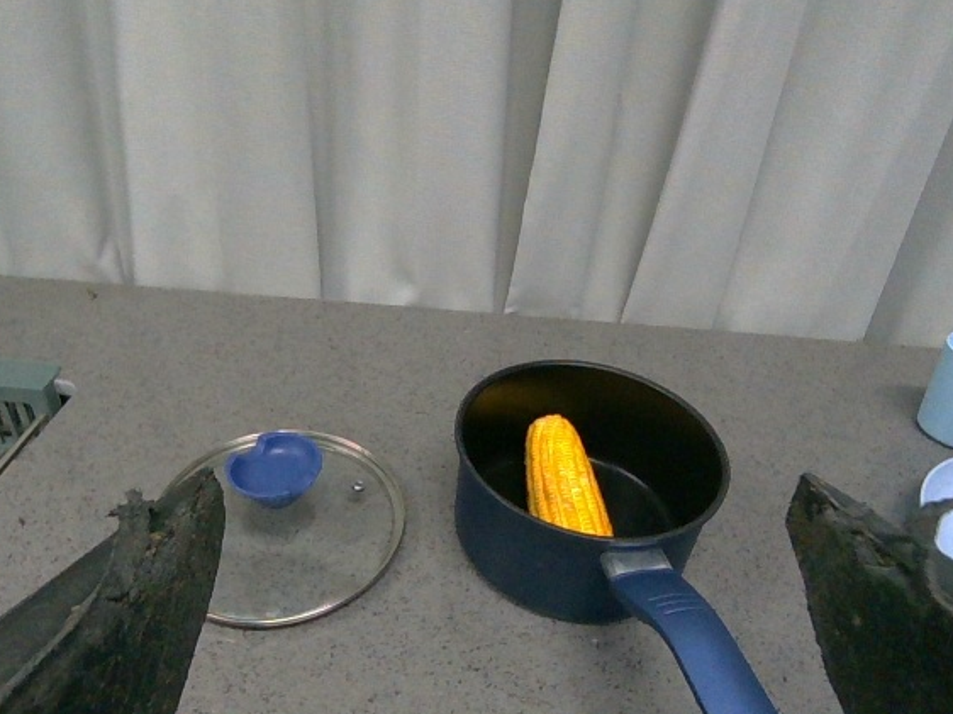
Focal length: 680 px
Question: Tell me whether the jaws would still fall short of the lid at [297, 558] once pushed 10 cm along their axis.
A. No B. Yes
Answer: B

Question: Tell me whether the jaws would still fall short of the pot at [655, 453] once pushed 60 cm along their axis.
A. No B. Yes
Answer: A

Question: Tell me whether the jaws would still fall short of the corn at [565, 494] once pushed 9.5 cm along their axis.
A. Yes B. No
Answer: A

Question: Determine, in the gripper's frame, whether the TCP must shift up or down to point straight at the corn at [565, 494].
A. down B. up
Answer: A

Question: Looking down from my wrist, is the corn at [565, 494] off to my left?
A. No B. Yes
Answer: A

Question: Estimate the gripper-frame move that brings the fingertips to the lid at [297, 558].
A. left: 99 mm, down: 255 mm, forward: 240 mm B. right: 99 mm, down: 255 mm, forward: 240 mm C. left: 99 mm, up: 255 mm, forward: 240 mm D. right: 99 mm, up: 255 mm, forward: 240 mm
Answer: A

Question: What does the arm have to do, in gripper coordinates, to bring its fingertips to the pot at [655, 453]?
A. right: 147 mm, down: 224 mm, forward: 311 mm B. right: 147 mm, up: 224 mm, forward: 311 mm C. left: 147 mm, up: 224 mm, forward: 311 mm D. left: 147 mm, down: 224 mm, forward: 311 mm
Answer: A

